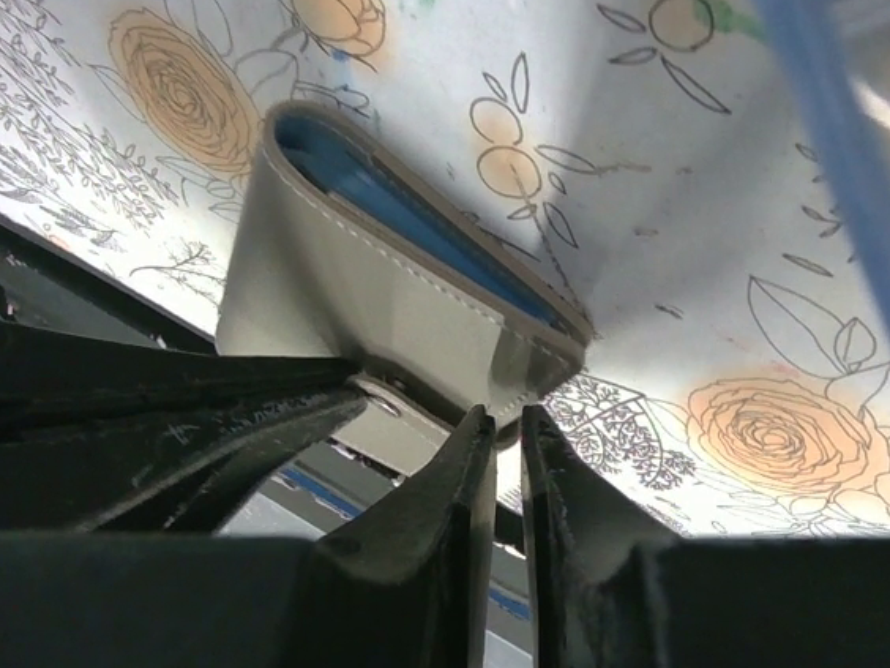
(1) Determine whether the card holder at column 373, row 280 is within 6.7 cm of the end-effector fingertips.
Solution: Yes.
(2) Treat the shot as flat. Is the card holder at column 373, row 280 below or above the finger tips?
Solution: Above.
